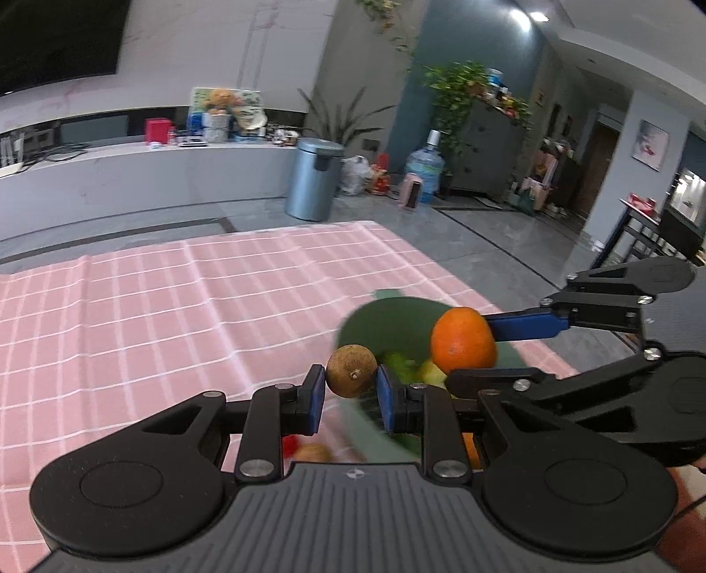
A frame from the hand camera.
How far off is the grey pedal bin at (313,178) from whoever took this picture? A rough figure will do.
About 1.5 m
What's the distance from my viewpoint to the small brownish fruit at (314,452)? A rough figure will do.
About 0.2 m
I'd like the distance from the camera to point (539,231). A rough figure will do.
About 2.8 m
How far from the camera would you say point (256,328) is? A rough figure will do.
About 0.4 m
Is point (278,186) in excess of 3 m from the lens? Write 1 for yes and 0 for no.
0
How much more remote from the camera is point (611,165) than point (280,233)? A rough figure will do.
About 2.4 m
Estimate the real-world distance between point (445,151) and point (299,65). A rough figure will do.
About 1.4 m
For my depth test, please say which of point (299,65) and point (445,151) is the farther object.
Point (445,151)
